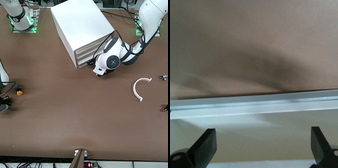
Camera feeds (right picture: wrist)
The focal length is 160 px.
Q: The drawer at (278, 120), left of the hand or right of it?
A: Right.
